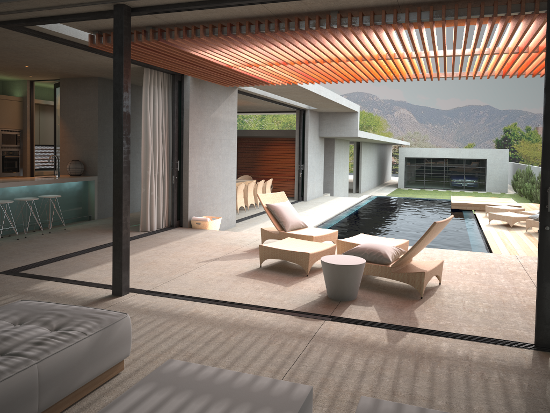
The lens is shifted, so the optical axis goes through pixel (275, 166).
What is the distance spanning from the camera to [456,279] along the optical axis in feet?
19.0

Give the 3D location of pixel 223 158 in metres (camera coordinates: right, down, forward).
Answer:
(-1.15, -0.18, 10.49)

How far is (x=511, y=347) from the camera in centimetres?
375

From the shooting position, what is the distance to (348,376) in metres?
3.22

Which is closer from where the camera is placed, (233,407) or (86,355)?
(233,407)

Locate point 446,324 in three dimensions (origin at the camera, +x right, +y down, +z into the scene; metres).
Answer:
(1.55, 1.42, 4.28)

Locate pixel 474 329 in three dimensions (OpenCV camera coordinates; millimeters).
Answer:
(1746, 1428, 4154)

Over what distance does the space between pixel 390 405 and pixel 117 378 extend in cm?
179

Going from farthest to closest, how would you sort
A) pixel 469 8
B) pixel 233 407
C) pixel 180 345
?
pixel 469 8
pixel 180 345
pixel 233 407

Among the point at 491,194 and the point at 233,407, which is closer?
the point at 233,407

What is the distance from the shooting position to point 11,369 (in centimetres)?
239

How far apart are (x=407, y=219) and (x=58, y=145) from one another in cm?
899

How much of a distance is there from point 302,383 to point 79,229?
21.9 ft

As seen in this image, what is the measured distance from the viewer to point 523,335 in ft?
13.2

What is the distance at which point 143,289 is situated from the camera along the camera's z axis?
16.7 ft

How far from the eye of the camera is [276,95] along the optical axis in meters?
13.6

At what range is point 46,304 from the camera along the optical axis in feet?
11.1

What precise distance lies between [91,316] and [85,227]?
6.26 metres

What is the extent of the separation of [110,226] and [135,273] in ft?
11.6

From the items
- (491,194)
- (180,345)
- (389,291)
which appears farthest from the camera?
(491,194)

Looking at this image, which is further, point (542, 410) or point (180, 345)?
point (180, 345)

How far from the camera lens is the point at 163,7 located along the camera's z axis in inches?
187

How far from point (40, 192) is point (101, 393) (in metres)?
6.65
